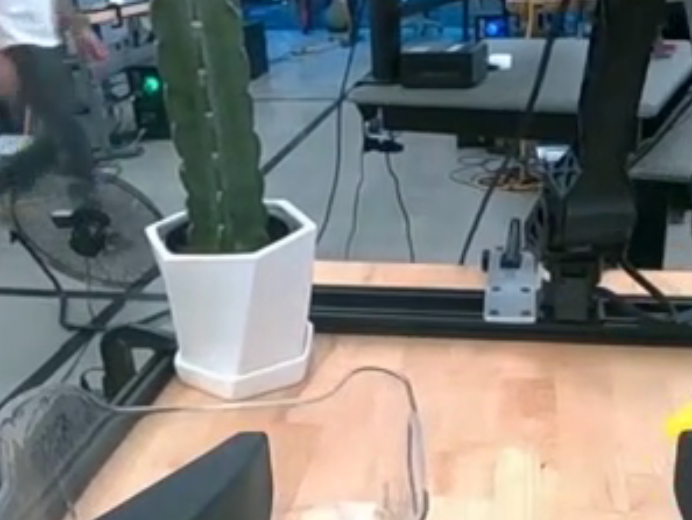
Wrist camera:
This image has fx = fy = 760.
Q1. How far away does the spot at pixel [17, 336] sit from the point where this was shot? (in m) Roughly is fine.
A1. 2.76 meters.

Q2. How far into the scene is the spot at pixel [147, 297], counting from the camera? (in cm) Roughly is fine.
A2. 296 centimeters.

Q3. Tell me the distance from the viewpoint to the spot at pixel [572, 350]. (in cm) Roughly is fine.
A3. 70 centimeters.

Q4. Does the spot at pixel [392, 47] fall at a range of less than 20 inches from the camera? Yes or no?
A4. No.

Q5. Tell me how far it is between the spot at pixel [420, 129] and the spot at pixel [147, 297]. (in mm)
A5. 2026 millimeters.

